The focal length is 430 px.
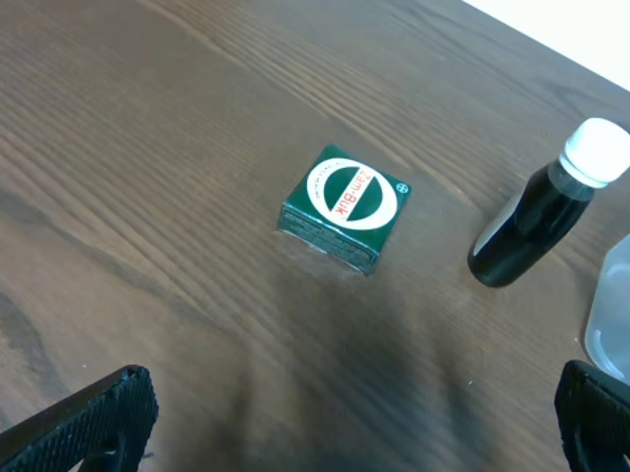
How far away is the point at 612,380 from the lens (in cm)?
7.6

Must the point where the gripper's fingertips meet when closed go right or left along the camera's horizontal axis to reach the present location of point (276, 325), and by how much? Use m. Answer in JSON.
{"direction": "left", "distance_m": 0.026}

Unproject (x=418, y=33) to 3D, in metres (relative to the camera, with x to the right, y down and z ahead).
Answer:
(0.113, -0.221, 0.456)

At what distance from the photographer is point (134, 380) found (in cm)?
9.1

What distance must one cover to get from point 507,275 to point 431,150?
5.03 inches

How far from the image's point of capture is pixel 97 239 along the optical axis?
235 millimetres

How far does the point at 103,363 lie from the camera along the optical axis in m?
0.199

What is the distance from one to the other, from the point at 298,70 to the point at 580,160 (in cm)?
24.6

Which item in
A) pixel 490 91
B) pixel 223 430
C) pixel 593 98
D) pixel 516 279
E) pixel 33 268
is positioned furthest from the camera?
pixel 593 98

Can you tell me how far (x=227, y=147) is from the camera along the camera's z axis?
29.5 centimetres

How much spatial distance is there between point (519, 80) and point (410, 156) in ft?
0.702

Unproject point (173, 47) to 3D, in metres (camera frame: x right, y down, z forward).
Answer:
(-0.112, -0.150, 0.348)

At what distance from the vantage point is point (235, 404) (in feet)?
0.652

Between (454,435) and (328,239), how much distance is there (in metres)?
0.123

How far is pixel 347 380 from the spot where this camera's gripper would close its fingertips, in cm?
12.7

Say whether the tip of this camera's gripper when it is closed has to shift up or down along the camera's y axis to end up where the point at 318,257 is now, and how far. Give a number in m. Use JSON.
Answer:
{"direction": "up", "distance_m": 0.021}

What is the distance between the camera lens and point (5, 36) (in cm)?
31.6

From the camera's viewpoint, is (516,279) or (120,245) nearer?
(120,245)

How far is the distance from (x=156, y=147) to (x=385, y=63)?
235mm

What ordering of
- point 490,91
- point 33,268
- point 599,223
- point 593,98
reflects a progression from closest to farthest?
1. point 33,268
2. point 599,223
3. point 490,91
4. point 593,98

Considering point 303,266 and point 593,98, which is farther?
point 593,98

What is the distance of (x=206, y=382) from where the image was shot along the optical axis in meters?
0.203

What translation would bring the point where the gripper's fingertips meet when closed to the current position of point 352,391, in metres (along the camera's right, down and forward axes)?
(0.013, 0.044, 0.118)

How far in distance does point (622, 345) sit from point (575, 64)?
405 millimetres

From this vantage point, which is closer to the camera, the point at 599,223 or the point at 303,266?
the point at 303,266

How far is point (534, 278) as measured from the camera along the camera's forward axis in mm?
281

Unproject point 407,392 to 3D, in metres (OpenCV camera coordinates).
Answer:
(0.048, 0.081, 0.217)
